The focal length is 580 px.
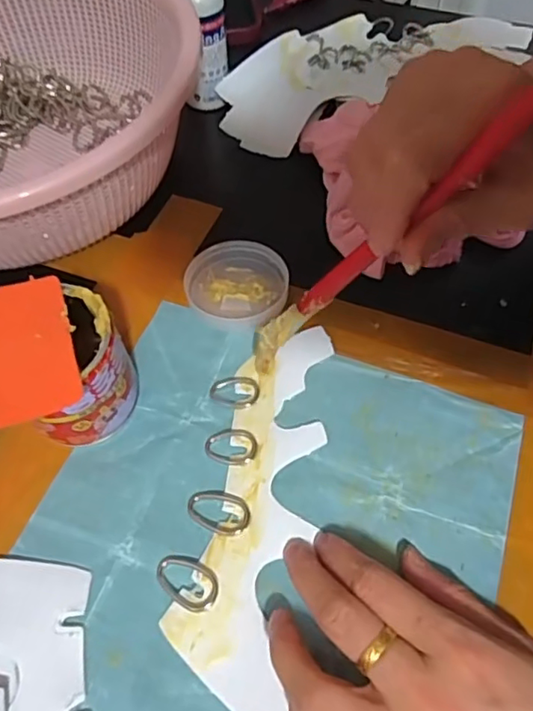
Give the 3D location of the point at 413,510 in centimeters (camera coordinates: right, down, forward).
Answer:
(7.6, 7.9, 30.5)

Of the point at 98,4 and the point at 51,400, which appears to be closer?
the point at 51,400

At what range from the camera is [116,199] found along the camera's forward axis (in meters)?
0.361

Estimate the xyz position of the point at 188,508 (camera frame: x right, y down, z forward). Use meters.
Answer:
(-0.042, 0.080, 0.308)

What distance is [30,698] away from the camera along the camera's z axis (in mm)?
266

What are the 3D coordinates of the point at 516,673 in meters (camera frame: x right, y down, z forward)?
(0.095, 0.120, 0.228)

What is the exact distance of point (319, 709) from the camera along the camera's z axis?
0.224 m

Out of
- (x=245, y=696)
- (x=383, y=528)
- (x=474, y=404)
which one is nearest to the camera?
(x=245, y=696)

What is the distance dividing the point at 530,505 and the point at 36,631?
254mm

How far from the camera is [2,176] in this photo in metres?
0.439

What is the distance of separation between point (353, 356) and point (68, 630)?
210mm

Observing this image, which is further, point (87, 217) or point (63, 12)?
point (63, 12)

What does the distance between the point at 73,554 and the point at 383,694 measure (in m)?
0.163

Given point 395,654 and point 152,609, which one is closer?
point 395,654

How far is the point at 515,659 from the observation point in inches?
9.12

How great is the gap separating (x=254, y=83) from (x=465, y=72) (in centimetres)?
27.9

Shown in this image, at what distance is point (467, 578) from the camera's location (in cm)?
29.0

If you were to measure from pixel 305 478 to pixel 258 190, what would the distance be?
28.0 centimetres

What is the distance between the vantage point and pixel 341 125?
42.1 centimetres

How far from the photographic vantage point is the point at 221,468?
32.0cm

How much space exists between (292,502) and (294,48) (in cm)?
37.8

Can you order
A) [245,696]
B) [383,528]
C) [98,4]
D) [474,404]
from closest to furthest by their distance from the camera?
1. [245,696]
2. [383,528]
3. [474,404]
4. [98,4]

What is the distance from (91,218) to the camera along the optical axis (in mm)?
353
